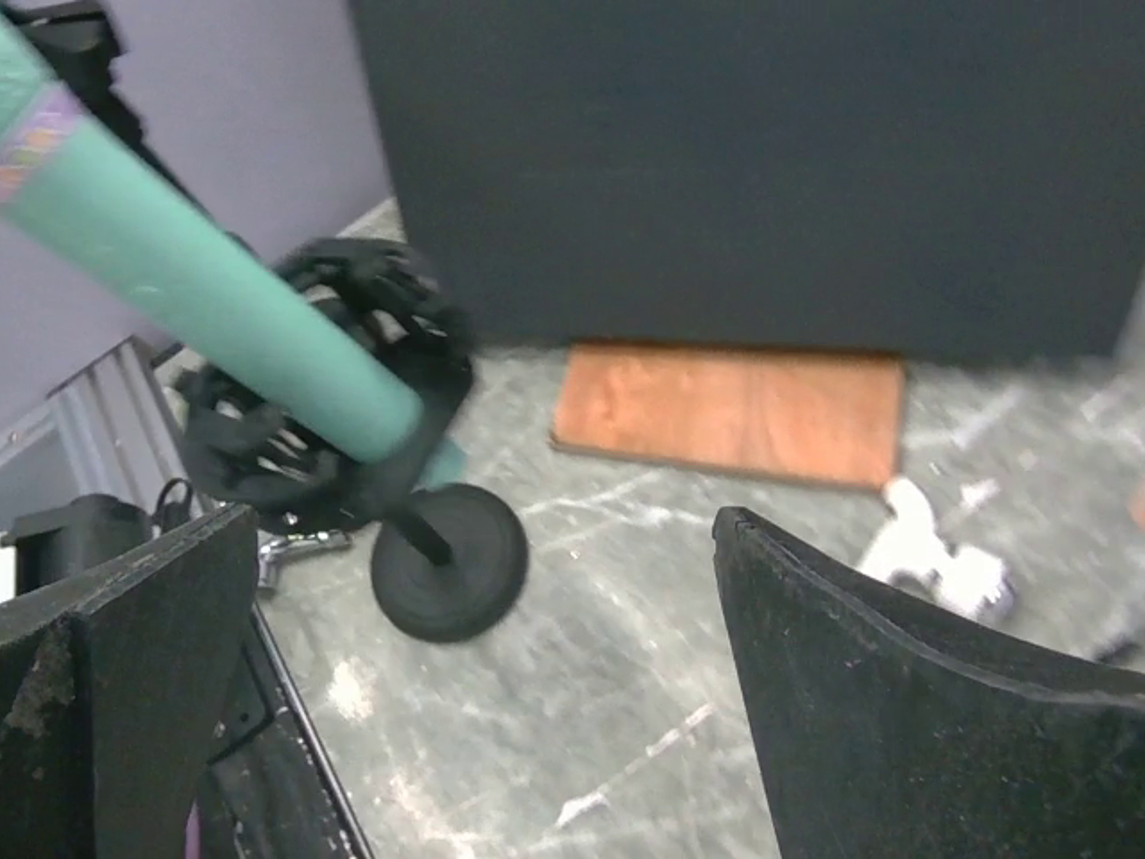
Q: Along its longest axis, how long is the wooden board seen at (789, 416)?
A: 219 mm
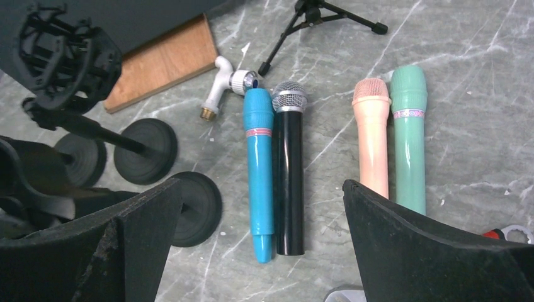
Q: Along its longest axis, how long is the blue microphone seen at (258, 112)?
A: 232 mm
